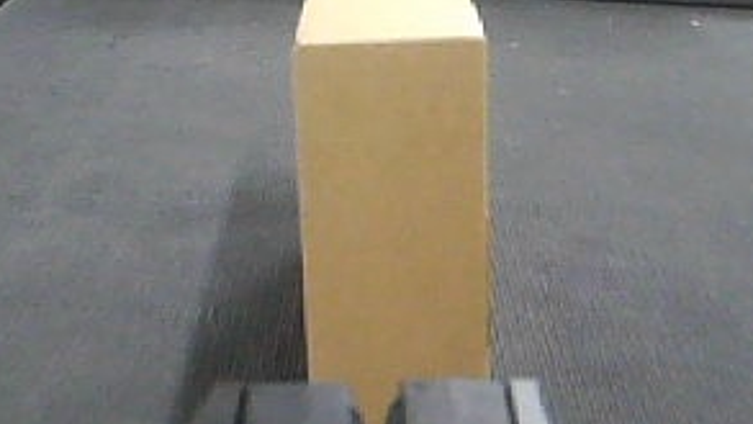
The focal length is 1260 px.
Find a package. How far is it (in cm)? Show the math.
Position in the image: (391, 163)
Edges: (300, 178), (490, 175)
Apparent size = sqrt((490 - 300)**2 + (178 - 175)**2) = 190 px
Actual size ~ 5.3 cm
Distance from the camera = focal length * actual size / apparent size = 1260 * 5.3 / 190 = 35.1 cm
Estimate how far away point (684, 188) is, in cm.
67.8
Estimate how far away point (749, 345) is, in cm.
51.3
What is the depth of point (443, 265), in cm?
35.4
